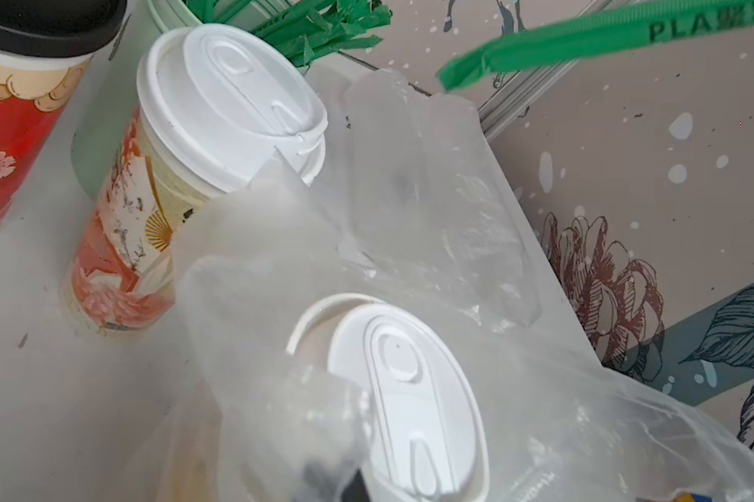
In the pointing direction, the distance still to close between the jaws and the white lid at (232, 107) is 14 centimeters.
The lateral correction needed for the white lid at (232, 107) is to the left.
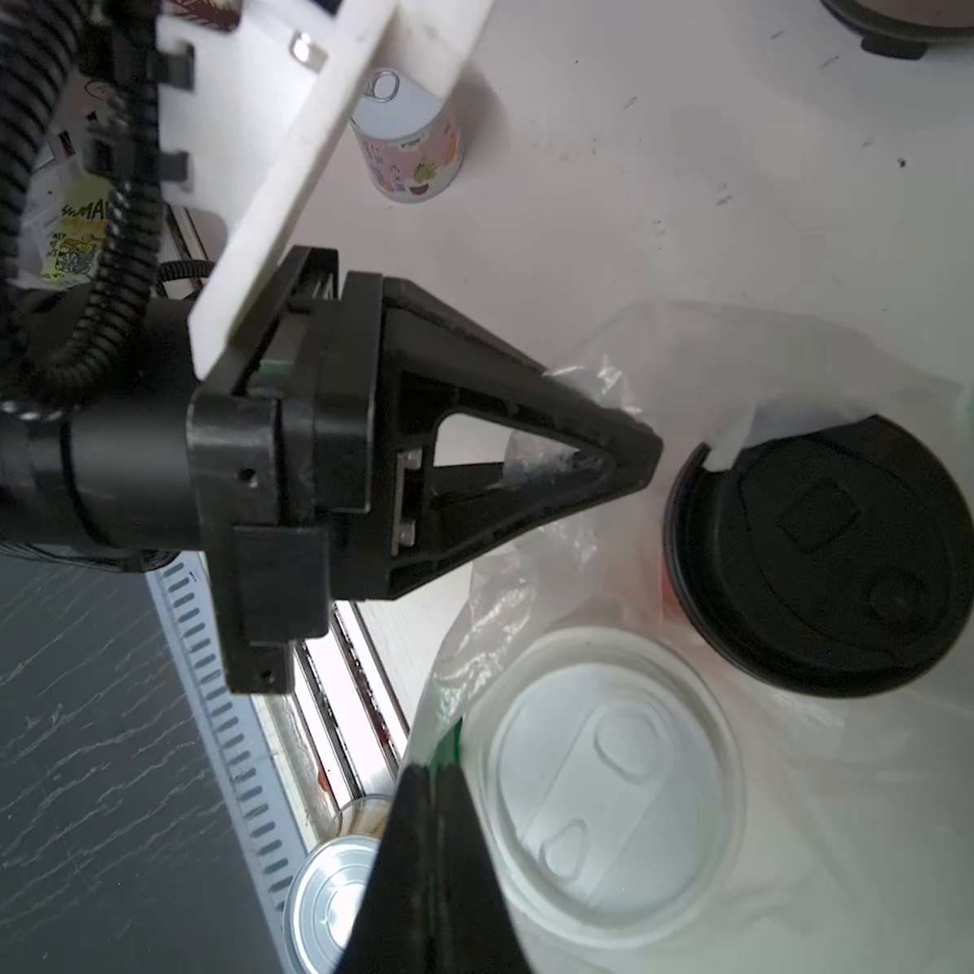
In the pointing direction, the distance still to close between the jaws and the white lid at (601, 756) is 5 centimeters.
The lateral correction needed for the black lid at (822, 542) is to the right.
